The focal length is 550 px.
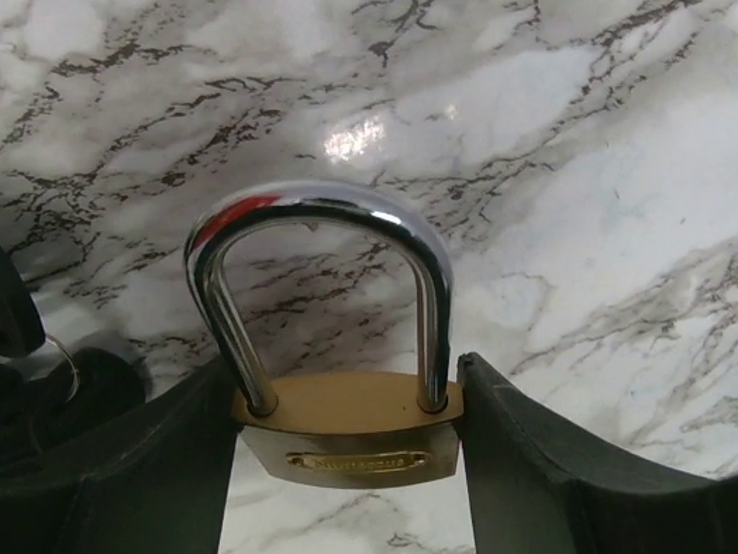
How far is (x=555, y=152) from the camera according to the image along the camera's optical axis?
0.514 feet

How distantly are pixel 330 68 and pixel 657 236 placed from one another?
131 mm

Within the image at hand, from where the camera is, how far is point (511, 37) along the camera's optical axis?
13.5 centimetres

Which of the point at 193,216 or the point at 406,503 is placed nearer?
the point at 193,216

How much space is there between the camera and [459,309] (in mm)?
172

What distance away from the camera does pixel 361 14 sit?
0.120 meters

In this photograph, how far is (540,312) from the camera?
0.612 ft

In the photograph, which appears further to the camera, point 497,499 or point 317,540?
point 317,540

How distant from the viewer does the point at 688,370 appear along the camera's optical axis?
0.239 m

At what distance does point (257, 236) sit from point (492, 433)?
74 millimetres

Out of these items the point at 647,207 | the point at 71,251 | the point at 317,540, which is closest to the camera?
the point at 71,251

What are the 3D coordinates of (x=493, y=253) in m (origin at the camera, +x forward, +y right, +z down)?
(0.166, 0.038, -0.007)

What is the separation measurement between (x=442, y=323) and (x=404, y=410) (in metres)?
0.035

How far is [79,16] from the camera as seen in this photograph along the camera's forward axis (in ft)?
0.337

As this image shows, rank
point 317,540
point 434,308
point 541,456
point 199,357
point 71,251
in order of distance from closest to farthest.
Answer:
point 541,456 < point 434,308 < point 71,251 < point 199,357 < point 317,540

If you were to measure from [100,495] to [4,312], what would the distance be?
0.197 ft

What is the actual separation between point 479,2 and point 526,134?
0.123 ft

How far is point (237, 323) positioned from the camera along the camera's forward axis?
108 millimetres

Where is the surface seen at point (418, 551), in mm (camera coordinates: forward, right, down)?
(233, 21, 118)

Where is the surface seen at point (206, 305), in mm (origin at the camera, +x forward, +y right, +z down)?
(100, -29, 5)

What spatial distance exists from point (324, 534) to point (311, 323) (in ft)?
0.317

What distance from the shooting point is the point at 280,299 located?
0.484 ft
